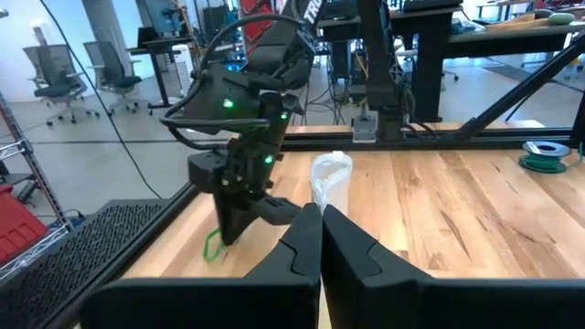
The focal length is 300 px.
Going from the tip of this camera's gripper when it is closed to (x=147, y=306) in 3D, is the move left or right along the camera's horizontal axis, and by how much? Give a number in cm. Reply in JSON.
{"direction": "left", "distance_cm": 2.8}

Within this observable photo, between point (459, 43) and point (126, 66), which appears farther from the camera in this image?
point (126, 66)

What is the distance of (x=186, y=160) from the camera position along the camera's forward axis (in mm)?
2671

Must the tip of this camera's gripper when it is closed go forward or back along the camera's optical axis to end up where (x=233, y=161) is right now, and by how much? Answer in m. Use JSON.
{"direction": "forward", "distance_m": 0.241}

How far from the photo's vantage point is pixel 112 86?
14.113ft

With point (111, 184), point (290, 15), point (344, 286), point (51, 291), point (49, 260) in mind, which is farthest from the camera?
point (111, 184)

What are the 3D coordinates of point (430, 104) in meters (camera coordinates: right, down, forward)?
(0.466, -0.217, 1.018)

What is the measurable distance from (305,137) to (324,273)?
0.653m

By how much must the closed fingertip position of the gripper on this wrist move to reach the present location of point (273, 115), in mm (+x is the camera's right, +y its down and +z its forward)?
(-36, -83, 254)

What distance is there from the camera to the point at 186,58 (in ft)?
10.418

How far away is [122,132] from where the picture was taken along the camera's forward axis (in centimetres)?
371.0

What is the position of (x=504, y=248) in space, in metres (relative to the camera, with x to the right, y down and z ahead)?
(0.258, 0.100, 0.362)

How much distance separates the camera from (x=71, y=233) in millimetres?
755

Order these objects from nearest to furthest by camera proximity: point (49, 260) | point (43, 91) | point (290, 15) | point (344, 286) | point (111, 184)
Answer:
point (344, 286) → point (290, 15) → point (49, 260) → point (111, 184) → point (43, 91)

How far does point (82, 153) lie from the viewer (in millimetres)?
3148

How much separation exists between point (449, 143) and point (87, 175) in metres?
2.936

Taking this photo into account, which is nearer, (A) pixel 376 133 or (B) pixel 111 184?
(A) pixel 376 133

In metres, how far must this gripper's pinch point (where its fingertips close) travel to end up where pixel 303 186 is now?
0.439

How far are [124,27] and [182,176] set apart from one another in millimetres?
3292

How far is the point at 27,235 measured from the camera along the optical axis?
1.022 meters

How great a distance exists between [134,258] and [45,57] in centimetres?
521.8

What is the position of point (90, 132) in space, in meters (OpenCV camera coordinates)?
(-2.647, -0.448, 3.809)

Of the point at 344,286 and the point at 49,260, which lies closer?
the point at 344,286

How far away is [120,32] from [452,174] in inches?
202.05

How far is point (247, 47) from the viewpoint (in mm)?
3576

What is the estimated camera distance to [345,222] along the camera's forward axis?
87 millimetres

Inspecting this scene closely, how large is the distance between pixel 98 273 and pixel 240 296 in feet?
1.391
